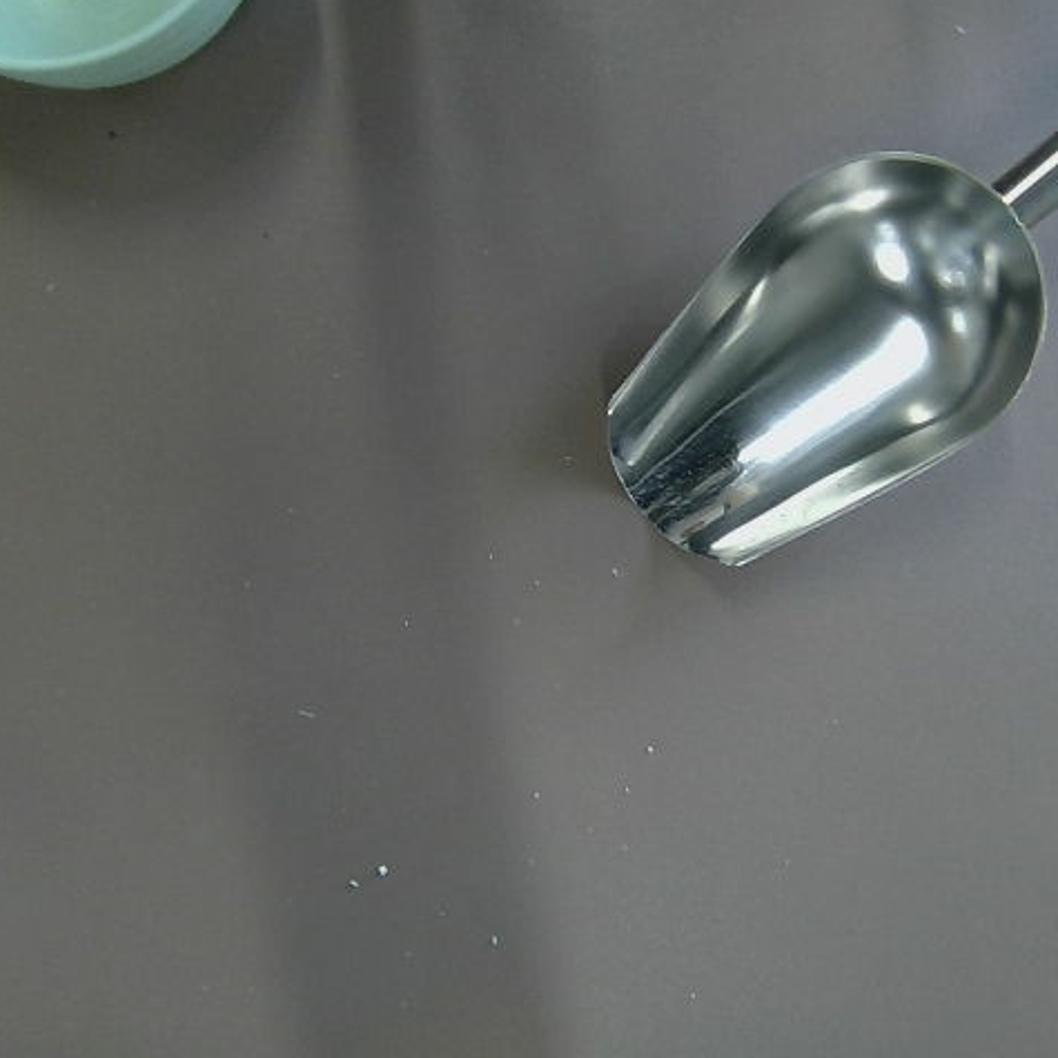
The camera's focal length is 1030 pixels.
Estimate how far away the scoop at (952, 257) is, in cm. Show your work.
Real span ≈ 7.9 cm
Endpoints: (855, 160), (1037, 342)
Apparent span = √((1037 - 855)² + (342 - 160)²) = 257 px
Distance from the camera = focal length · real span / apparent span = 1030 · 7.9 / 257 = 31.7 cm
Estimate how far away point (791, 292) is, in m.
0.33
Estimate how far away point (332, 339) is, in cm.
36.0
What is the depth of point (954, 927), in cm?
35.5
